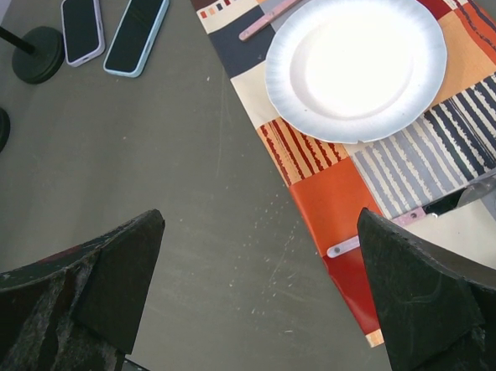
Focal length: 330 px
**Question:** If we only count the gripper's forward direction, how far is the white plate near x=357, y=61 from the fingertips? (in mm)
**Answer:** 288 mm.

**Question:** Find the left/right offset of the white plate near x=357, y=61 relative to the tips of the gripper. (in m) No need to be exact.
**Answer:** I'd say 0.11 m right.

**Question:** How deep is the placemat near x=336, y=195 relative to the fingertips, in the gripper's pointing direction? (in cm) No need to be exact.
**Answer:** Something like 15 cm.

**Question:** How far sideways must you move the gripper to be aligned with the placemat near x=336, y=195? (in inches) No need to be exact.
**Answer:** Something like 3 in right.

